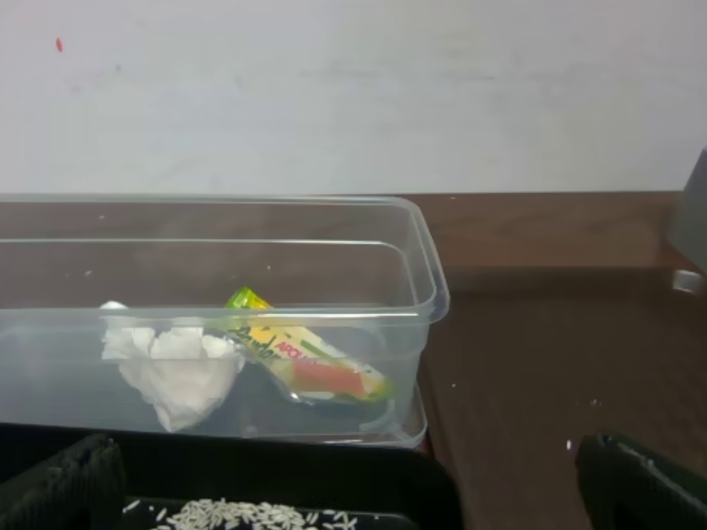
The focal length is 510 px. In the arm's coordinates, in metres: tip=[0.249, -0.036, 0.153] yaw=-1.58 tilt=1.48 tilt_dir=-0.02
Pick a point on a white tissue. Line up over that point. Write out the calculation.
White tissue: at (181, 366)
Where the gripper would land: below the image
Offset right in the image: about -0.080 m
Offset up in the image: about 0.133 m
Image right, in the arm's axes = (cos(yaw), sin(yaw)) = (cos(-1.58), sin(-1.58)) = (-0.009, -1.000)
Image up, in the arm's axes = (-sin(yaw), cos(yaw)) = (1.000, -0.009)
Move = offset right * image right + offset up * image up = -0.080 * (-0.009, -1.000) + 0.133 * (1.000, -0.009) = (0.134, 0.079) m
Target = tip + move = (0.249, -0.036) + (0.134, 0.079) = (0.383, 0.043) m
Distance to move = sqrt(0.134^2 + 0.079^2) = 0.156 m
Lined up to begin with (within 0.02 m)? 0.156 >= 0.02, so no
